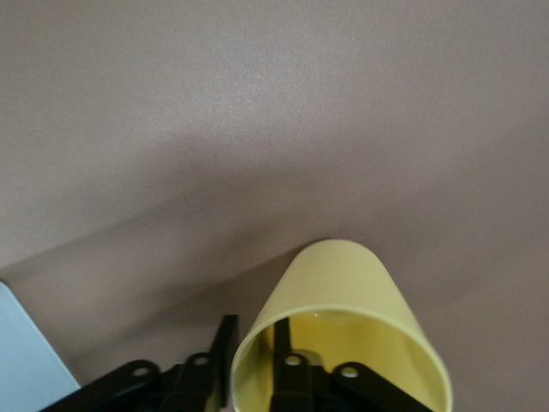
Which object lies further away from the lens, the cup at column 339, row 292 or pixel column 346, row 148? pixel column 346, row 148
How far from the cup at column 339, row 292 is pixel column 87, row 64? 161 mm
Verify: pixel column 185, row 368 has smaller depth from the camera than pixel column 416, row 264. yes
